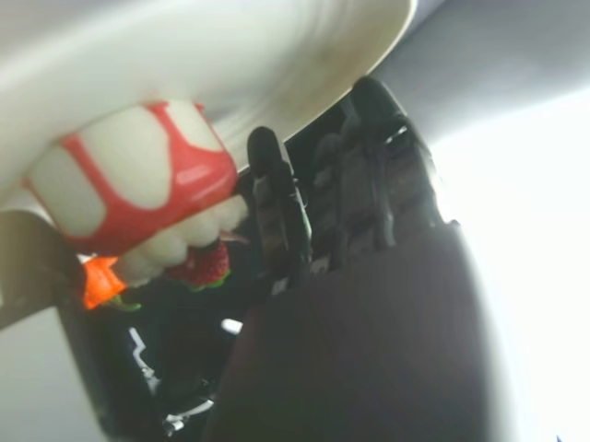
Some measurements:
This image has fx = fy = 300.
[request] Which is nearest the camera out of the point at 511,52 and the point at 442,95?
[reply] the point at 511,52
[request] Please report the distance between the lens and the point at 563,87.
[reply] 21.5 centimetres
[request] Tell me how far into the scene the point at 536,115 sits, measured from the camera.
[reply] 23.8 centimetres
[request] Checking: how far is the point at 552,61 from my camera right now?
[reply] 21.4 centimetres
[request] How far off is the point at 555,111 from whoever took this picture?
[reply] 22.6 centimetres
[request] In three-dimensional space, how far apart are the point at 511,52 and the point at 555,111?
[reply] 5.8 centimetres
